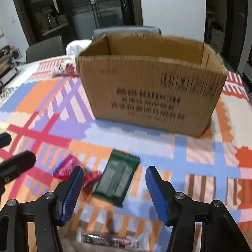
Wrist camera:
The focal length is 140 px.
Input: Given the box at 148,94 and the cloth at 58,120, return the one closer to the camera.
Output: the box
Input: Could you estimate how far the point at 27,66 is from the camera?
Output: 71.5 centimetres
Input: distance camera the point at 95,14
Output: 111.1 centimetres
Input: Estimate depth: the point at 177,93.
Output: 19.1 centimetres
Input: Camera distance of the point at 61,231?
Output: 16.0 centimetres
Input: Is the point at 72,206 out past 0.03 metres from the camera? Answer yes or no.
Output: yes
